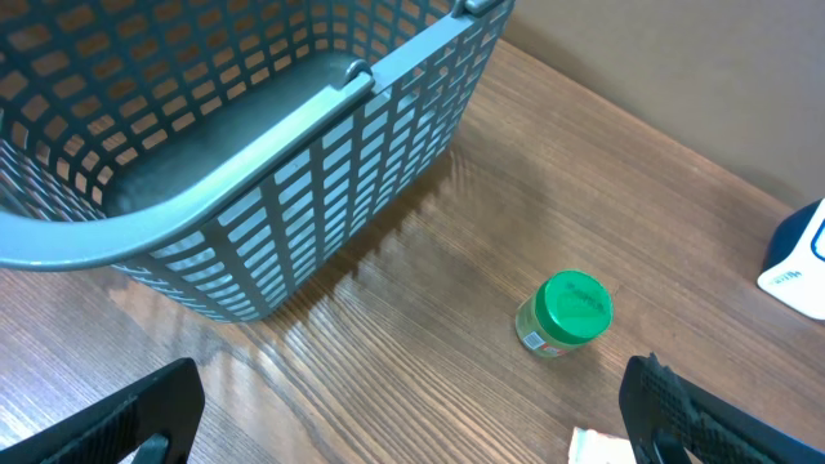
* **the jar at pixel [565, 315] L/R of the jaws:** right
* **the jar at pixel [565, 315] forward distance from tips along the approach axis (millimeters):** 234
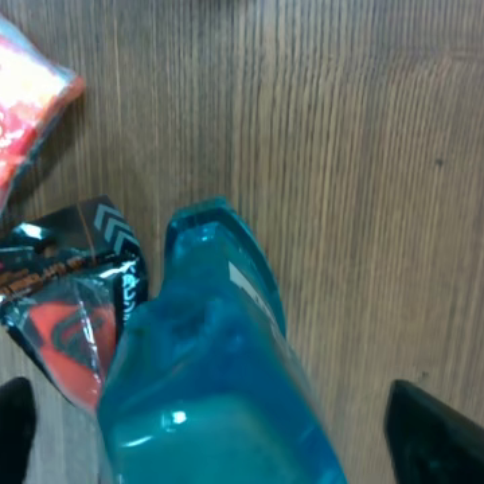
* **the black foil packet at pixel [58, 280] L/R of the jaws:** left
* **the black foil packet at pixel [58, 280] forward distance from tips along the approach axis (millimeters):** 75
